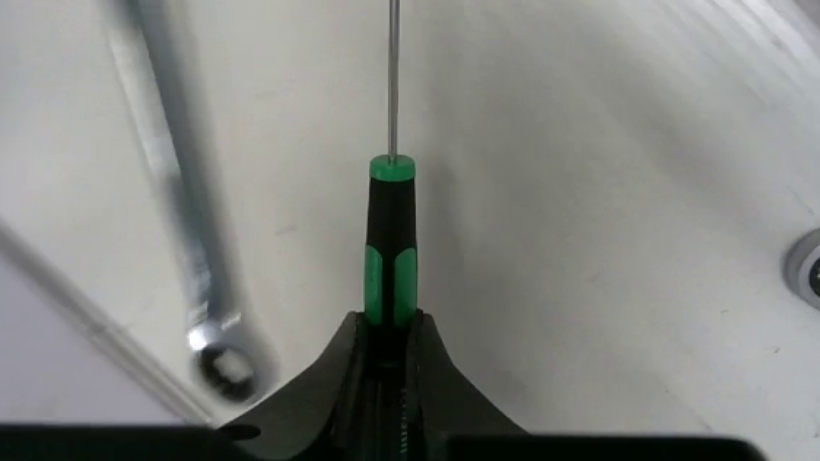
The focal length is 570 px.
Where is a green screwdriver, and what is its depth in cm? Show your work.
Location: (393, 221)
Opposite edges: (369, 203), (415, 203)
Span in pixels = 415 - 369 = 46 px
True span: about 1.0 cm
Depth = focal length * true span / span in pixels = 570 * 1.0 / 46 = 12.4 cm
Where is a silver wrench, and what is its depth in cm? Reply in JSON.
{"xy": [231, 356], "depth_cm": 21.4}
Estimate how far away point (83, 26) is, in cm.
17.4
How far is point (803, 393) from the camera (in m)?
0.162
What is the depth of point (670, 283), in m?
0.159
